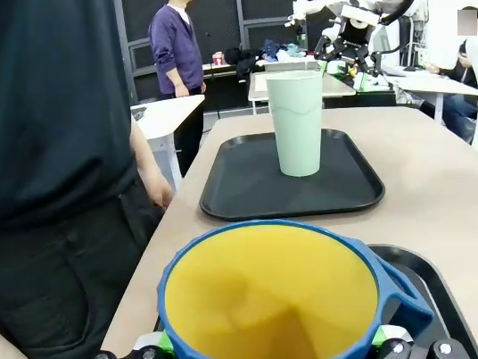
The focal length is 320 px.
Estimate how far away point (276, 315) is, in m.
0.149
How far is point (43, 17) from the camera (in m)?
0.213
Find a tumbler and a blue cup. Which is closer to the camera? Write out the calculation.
Tumbler: pixel (297, 123), depth ≈ 47.1 cm
Blue cup: pixel (272, 306), depth ≈ 14.8 cm
Depths: 14.8 < 47.1
Closer: blue cup
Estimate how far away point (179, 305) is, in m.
0.115
